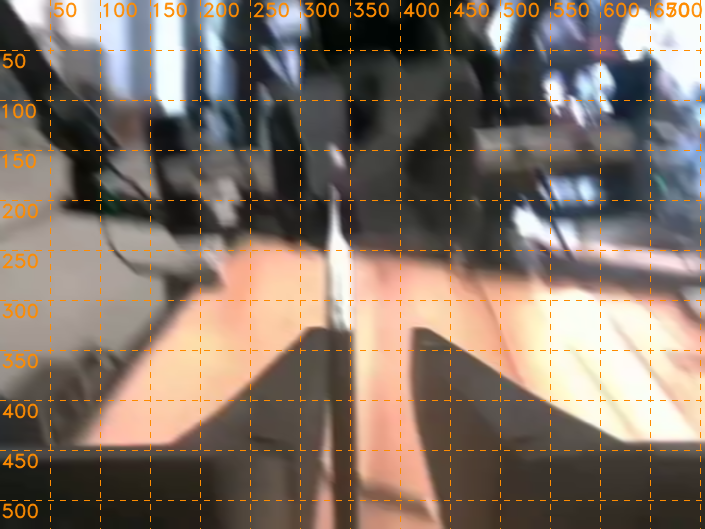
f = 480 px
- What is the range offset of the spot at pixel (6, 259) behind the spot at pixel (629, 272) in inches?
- The gap is 60.7 inches.
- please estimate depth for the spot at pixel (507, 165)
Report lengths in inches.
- It's 6.6 inches away.
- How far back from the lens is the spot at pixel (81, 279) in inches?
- Approximately 85.0 inches.
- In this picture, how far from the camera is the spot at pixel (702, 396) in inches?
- The depth is 18.2 inches.
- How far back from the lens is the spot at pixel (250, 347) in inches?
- About 17.1 inches.
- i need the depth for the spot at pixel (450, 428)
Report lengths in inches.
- Maybe 3.2 inches.
